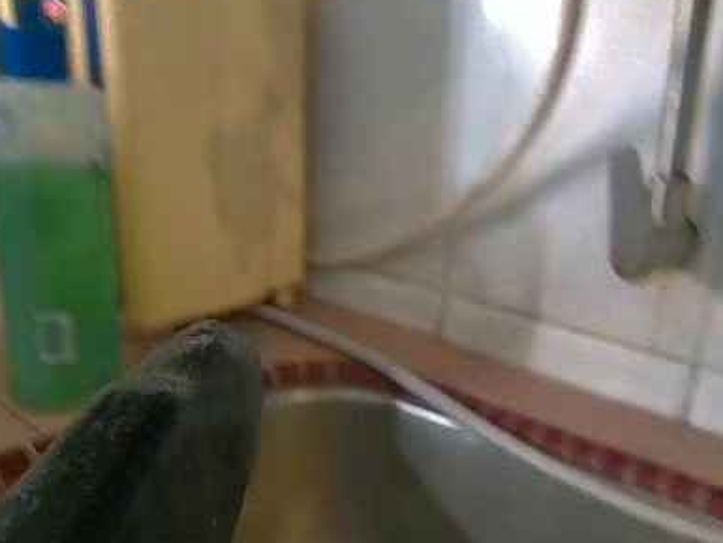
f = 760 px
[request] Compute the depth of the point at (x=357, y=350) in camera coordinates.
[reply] 500 mm
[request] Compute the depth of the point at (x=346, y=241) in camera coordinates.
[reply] 595 mm
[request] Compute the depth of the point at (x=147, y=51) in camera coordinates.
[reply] 456 mm
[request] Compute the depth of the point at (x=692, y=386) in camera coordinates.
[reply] 426 mm
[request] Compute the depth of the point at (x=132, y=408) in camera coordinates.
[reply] 75 mm
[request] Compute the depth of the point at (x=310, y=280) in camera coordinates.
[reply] 620 mm
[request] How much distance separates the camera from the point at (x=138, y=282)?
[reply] 476 mm
